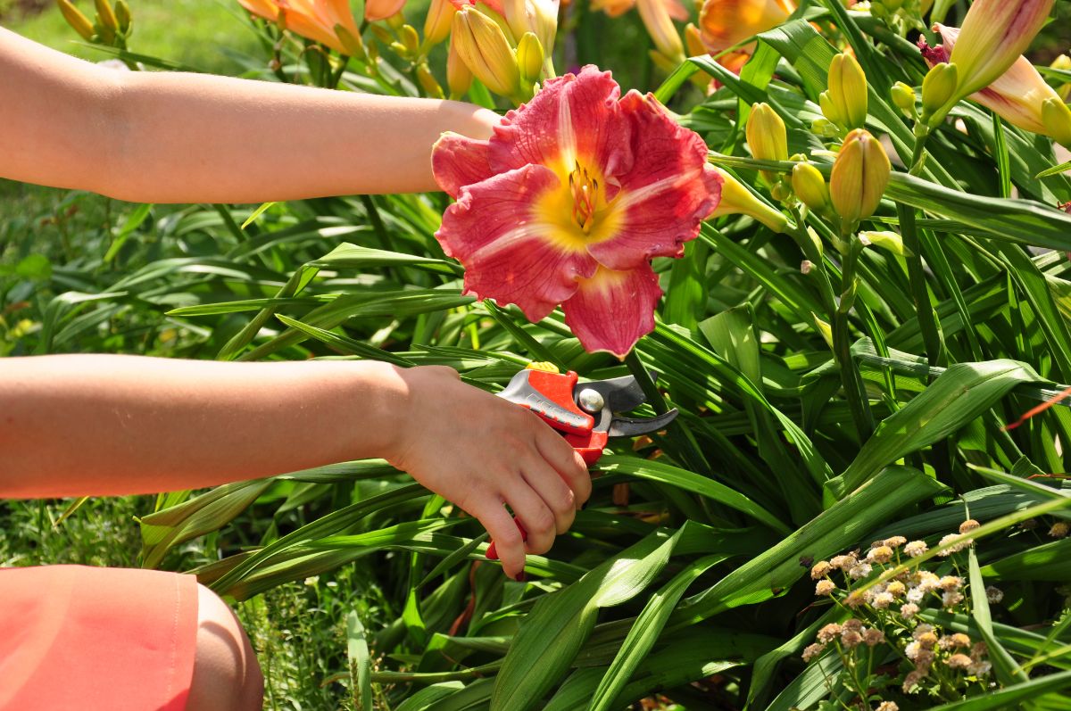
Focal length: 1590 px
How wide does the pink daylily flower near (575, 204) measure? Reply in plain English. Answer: Looks like 13.7 centimeters.
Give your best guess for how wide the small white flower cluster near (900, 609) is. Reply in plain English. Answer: Looks like 9.9 centimeters.
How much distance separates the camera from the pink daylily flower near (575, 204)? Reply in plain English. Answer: Its depth is about 79.8 centimeters.
